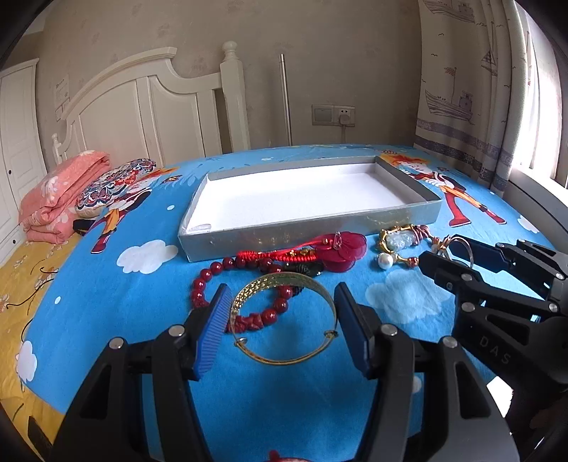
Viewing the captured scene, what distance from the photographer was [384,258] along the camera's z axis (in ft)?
0.577

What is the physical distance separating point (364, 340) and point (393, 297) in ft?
0.349

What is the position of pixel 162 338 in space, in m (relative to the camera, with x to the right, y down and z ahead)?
(-0.043, 0.037, 0.063)

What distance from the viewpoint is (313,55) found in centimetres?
64.4

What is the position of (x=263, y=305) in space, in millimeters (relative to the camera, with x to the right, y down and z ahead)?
(-15, 54, 161)

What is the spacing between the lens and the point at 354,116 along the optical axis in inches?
30.33

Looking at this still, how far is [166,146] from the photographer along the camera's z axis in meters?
0.863

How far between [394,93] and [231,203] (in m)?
0.854

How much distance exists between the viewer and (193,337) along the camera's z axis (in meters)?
0.068

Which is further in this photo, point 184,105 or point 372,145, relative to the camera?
point 184,105

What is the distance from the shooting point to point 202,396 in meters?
0.102

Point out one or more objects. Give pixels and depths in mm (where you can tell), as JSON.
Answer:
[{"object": "red bead bracelet", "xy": [248, 265]}, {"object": "gold bangle", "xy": [284, 284]}, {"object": "dark red flower", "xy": [345, 247], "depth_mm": 179}, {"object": "grey tray", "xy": [309, 234], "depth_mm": 204}]

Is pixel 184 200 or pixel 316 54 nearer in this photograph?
pixel 184 200

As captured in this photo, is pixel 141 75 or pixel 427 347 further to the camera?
pixel 141 75

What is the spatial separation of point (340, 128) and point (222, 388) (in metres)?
0.922

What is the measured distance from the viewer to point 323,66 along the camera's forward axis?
2.193 ft

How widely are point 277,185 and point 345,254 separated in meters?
0.188

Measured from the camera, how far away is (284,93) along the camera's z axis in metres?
0.682
